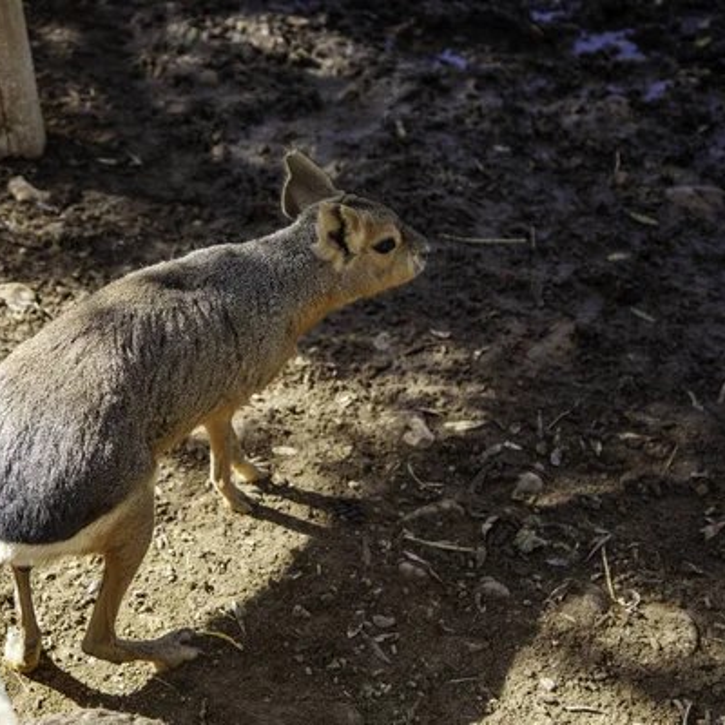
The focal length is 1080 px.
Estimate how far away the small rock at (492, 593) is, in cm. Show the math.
Edges: (475, 592), (510, 592)
Physical size ≈ 12.0 cm
Size in the image = 510 − 475 = 35 px
Depth = focal length × physical size ÷ size in the image = 1080 × 12.0 ÷ 35 = 370.3 cm
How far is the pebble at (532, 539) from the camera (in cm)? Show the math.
Edges: (520, 529), (542, 548)
Physical size ≈ 10.4 cm
Size in the image = √((542 − 520)² + (548 − 529)²) = 29 px
Depth = focal length × physical size ÷ size in the image = 1080 × 10.4 ÷ 29 = 387.3 cm
